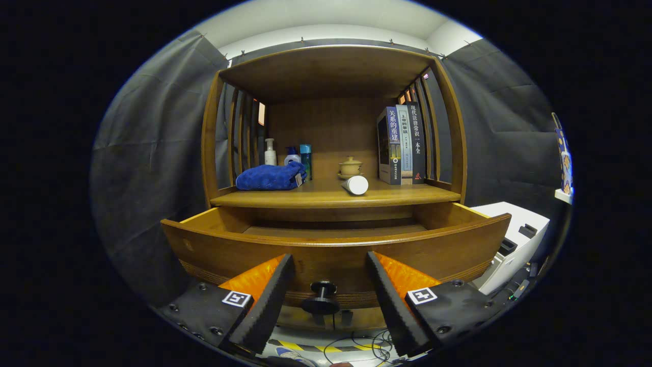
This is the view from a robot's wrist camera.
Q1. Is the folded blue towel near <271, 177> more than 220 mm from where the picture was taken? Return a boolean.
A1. true

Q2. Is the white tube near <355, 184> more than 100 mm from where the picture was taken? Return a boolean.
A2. true

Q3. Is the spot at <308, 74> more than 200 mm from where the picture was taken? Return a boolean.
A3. true

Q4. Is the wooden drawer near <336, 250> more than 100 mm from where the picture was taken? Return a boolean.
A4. true

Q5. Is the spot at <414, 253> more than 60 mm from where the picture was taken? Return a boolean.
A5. true

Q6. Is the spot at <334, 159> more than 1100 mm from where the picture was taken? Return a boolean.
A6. false

